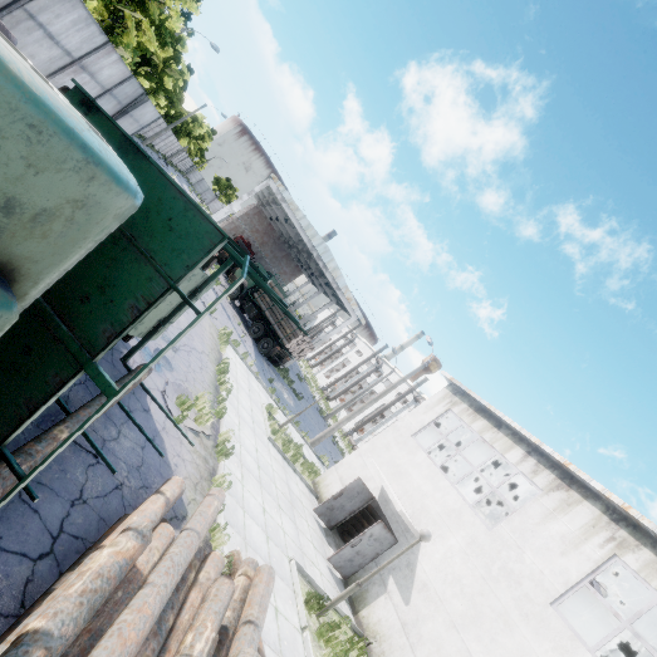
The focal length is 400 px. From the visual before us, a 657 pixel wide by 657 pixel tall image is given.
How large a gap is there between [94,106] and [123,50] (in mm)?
13567

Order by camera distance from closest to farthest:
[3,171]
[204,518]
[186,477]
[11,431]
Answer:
1. [3,171]
2. [11,431]
3. [204,518]
4. [186,477]

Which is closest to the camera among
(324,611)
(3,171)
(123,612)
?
(3,171)

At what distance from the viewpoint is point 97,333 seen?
11.6ft

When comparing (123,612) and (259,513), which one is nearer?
(123,612)

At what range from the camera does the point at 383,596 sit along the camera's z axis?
12696mm

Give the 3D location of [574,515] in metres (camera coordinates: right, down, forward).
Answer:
(6.93, 5.24, 11.60)

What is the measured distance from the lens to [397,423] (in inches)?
742

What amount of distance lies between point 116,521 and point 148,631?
2.02 m

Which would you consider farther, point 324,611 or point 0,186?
point 324,611

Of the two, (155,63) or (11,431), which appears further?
(155,63)

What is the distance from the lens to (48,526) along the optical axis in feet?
15.5

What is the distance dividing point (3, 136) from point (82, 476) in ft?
17.1

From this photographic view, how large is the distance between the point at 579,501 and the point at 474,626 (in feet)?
14.9

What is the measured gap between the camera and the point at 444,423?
19518 mm

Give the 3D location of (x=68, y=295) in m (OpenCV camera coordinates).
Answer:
(-2.35, -0.30, 3.60)

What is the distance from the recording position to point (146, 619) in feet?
12.8

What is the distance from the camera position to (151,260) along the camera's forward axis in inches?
141

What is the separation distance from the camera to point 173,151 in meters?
68.5

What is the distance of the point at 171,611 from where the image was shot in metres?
4.61

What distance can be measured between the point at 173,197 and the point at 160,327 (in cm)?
582

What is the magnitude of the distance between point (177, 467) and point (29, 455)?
166 inches

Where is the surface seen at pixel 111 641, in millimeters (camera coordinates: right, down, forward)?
(-1826, 2614, 3457)
